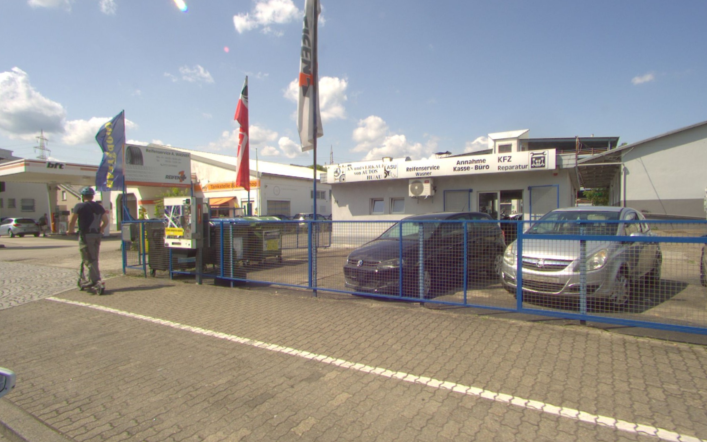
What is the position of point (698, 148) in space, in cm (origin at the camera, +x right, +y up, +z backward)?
(2308, 465, -2561)

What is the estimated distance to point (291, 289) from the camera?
7746mm

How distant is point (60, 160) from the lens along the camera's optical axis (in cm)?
2592

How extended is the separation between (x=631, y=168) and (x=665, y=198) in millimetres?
2915

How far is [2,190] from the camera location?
39824 mm

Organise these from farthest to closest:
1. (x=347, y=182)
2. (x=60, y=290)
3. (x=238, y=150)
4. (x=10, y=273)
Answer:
(x=347, y=182) > (x=238, y=150) > (x=10, y=273) > (x=60, y=290)

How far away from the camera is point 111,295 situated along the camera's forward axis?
23.8ft

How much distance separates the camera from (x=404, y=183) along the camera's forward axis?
1586cm

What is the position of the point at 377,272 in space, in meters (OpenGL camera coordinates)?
(0.36, -0.77, -5.93)

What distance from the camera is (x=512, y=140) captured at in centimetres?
7291

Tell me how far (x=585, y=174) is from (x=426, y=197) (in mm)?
29462

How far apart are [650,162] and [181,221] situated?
31.3m

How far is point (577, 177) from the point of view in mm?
14803

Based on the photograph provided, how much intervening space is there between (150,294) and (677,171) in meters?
32.5

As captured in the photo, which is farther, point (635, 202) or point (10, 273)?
point (635, 202)

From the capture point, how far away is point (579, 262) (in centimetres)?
531

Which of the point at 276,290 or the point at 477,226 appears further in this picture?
the point at 276,290

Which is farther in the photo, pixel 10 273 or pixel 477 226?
pixel 10 273

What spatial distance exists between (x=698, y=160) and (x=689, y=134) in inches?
68.2

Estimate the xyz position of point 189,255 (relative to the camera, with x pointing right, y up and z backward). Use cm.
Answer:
(-341, -70, -811)

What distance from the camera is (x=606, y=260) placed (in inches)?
209

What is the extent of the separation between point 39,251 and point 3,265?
5860mm

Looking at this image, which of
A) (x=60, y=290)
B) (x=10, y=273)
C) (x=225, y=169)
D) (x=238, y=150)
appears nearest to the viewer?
(x=60, y=290)
